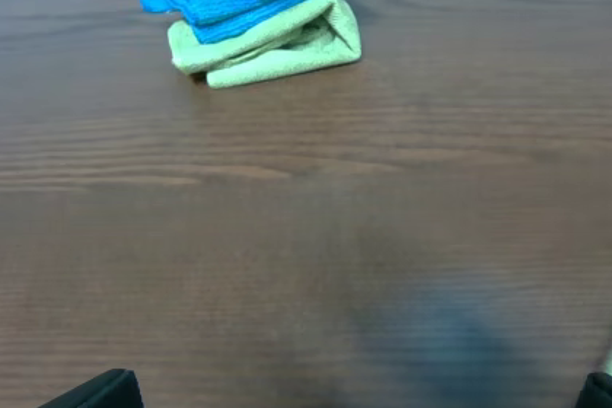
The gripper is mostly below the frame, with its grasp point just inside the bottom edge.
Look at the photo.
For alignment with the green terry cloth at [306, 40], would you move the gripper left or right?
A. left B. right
A
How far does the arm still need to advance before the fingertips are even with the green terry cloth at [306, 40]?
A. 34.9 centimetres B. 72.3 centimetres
A
